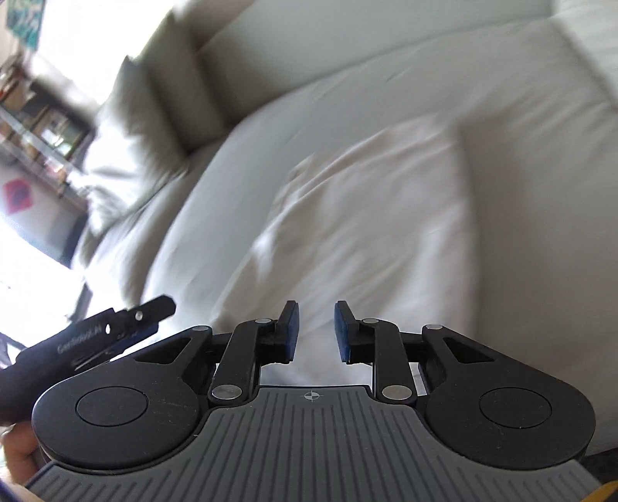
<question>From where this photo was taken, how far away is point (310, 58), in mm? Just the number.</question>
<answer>568</answer>
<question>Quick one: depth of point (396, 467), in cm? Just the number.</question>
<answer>3.8</answer>
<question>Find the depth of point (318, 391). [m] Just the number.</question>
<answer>0.060</answer>
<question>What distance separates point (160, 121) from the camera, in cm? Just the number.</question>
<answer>72.9</answer>
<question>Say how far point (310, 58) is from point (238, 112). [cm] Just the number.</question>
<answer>30.1</answer>
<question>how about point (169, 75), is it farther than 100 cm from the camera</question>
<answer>no</answer>
